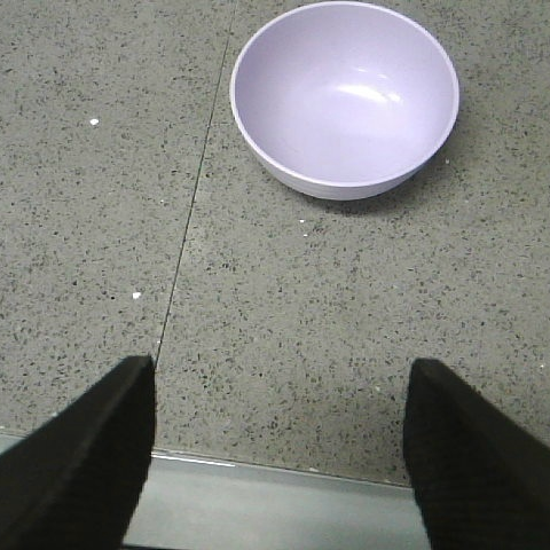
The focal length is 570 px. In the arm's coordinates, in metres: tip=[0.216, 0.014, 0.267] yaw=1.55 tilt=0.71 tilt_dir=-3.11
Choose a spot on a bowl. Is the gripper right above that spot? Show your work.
Bowl: at (345, 88)
Spot straight below the gripper: (292, 435)
Error right in the picture ≈ 0.032 m
Error up in the picture ≈ 0.222 m
Picture right, in the arm's axes = (cos(yaw), sin(yaw)) = (cos(1.55), sin(1.55)) = (0.021, 1.000)
Picture up, in the arm's axes = (-sin(yaw), cos(yaw)) = (-1.000, 0.021)
Move = error right · picture right + error up · picture up = 0.032 · (0.021, 1.000) + 0.222 · (-1.000, 0.021) = (-0.221, 0.037) m
Target = tip + move = (0.216, 0.014) + (-0.221, 0.037) = (-0.005, 0.051) m
Distance to move = √((-0.221)² + 0.037²) = 0.224 m
Lined up (within 0.02 m)? 0.224 ≥ 0.02, so no
